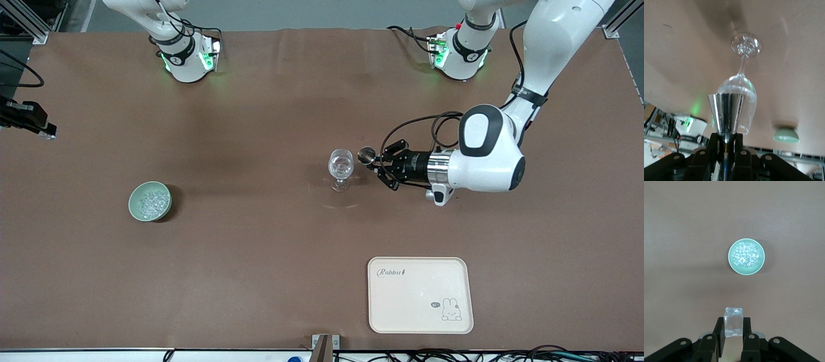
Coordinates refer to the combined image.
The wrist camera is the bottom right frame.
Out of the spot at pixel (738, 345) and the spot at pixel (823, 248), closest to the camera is the spot at pixel (823, 248).
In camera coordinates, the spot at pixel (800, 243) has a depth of 54.6 cm.
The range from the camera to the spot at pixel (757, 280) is 60.1 cm.
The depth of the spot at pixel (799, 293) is 58.6 cm.
